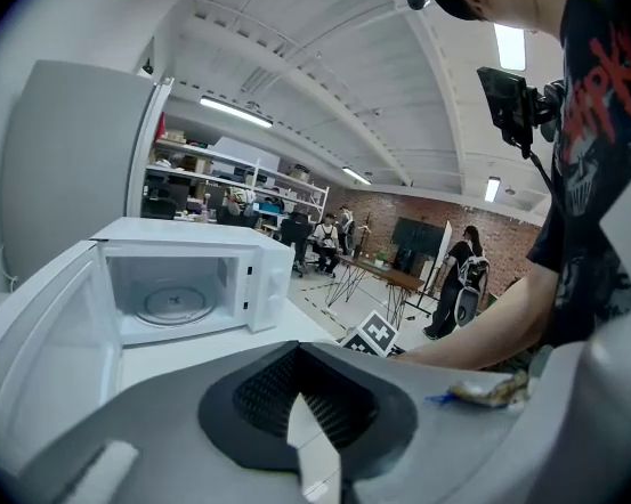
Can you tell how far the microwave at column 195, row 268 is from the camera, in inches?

19.7 in

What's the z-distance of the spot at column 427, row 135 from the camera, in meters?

2.175 m

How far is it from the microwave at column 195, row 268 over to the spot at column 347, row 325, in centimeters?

182.7 cm

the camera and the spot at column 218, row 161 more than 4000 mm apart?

No

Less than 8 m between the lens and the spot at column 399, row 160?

Yes

